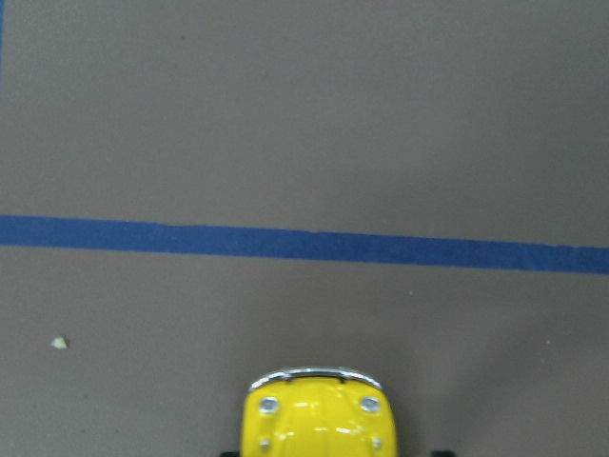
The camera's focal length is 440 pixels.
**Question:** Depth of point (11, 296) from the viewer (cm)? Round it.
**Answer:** 14 centimeters

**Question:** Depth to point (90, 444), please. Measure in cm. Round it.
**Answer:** 15 centimeters

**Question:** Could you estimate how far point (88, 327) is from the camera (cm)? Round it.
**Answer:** 15 centimeters

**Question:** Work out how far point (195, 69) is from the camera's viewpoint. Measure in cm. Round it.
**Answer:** 15 centimeters

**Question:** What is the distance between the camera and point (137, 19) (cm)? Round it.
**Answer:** 15 centimeters

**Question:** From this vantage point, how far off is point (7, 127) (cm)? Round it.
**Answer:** 14 centimeters

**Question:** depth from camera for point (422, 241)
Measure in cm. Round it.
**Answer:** 16 centimeters

